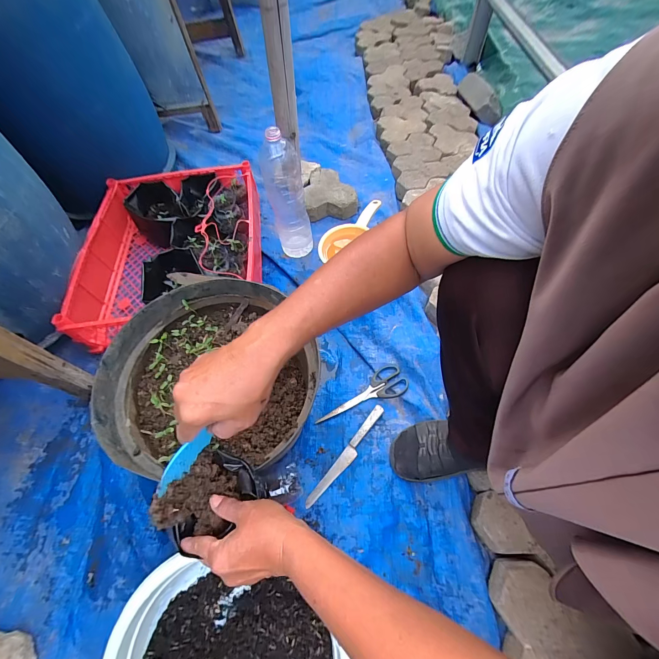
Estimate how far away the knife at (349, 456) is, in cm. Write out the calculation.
Edges: (383, 407), (307, 509)
Real size across the line of sight ≈ 23.8 cm
Apparent size = √((383 − 307)² + (509 − 407)²) = 127 px
Focal length ≈ 320 px
Distance from the camera = focal length × real size / apparent size = 320 × 23.8 / 127 = 60.0 cm
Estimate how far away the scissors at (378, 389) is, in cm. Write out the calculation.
Edges: (317, 420), (407, 389)
Real size across the line of sight ≈ 19.8 cm
Apparent size = √((407 − 317)² + (420 − 389)²) = 95 px
Distance from the camera = focal length × real size / apparent size = 320 × 19.8 / 95 = 66.7 cm
